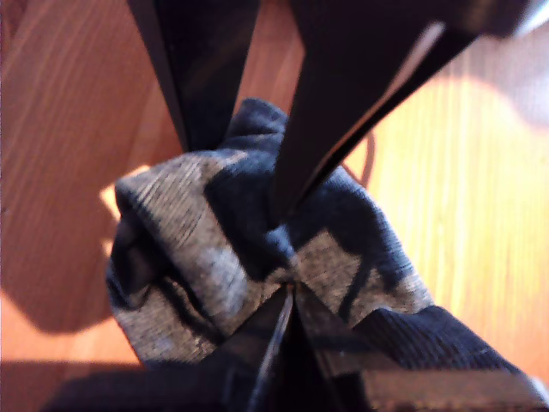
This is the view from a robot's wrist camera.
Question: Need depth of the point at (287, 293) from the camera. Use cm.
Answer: 12.1 centimeters

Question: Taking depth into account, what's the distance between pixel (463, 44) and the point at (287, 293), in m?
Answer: 0.081 meters

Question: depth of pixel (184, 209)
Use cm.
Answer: 10.2 centimeters

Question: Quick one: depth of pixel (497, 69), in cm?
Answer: 18.1 centimeters

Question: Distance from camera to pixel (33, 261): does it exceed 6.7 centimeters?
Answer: yes

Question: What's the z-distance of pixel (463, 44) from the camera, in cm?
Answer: 8.6 centimeters

